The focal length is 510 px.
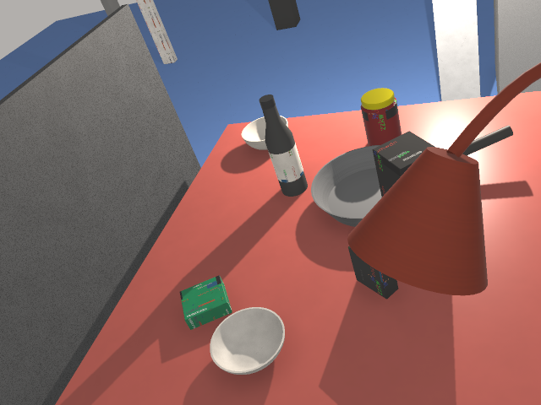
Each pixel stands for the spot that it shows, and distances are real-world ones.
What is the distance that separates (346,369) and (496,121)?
2.263 ft

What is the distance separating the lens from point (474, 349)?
735mm

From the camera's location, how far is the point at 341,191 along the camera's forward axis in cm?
109.7

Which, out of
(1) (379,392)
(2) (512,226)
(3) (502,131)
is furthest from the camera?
(3) (502,131)

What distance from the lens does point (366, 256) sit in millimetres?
397

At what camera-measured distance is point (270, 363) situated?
786mm

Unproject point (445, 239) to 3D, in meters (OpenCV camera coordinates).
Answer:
(0.128, 0.027, 0.376)

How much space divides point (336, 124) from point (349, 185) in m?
0.274

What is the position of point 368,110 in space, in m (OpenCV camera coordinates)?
(0.216, -0.203, 1.128)

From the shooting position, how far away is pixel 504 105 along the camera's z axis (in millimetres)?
398

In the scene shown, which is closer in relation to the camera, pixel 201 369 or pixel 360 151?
pixel 201 369

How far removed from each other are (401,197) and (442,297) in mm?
485

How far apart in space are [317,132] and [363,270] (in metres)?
0.551

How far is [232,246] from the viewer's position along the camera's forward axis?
1.064m

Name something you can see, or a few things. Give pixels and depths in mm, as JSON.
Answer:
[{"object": "bottle", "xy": [282, 150], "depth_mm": 1067}, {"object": "bowl", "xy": [248, 341], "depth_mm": 856}, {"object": "jar", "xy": [380, 116], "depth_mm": 1121}, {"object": "box", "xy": [204, 302], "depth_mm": 920}]

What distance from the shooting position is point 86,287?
1171 millimetres

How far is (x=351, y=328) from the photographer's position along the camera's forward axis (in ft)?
2.700

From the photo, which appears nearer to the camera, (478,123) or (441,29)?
(478,123)
